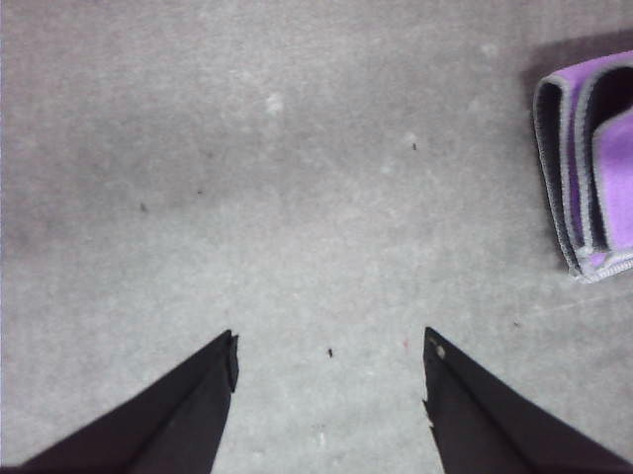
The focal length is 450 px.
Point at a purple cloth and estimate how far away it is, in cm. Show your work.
Pixel: (584, 103)
Opposite edges: (583, 62), (583, 280)
Size in pixels = 280 − 62 = 218 px
Physical size ≈ 12.6 cm
Depth = focal length × physical size / size in pixels = 450 × 12.6 / 218 = 26.0 cm
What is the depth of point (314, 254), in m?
0.248
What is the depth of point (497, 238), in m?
0.267
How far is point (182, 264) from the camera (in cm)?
23.6
